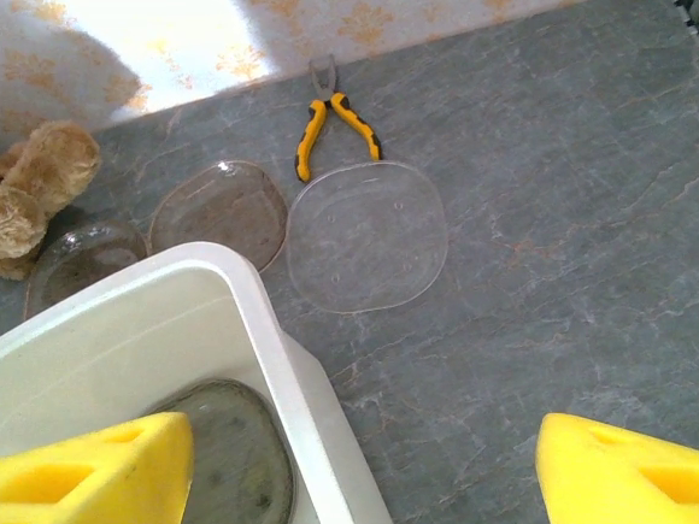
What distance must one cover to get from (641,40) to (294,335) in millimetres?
438

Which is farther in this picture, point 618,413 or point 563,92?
point 563,92

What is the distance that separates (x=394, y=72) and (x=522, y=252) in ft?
0.810

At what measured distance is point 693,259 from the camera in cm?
36.0

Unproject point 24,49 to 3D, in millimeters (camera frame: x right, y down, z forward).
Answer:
(-334, -219, 490)

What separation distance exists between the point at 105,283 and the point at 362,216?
0.241 meters

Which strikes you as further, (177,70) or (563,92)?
(177,70)

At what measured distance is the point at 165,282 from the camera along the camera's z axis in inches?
10.73

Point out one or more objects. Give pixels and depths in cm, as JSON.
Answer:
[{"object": "brown plush toy", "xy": [22, 196], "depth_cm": 42.2}, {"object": "yellow-handled pliers", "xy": [317, 121], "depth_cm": 49.0}]

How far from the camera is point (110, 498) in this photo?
66mm

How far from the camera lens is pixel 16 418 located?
315 millimetres

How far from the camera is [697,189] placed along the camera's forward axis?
0.379m

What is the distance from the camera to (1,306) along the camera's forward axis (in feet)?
1.719

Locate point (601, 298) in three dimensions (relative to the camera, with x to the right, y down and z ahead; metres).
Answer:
(0.201, 0.029, 0.367)

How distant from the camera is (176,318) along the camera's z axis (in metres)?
0.308

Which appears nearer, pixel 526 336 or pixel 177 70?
pixel 526 336

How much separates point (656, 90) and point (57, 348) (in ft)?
1.716

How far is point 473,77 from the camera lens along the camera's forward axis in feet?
1.574
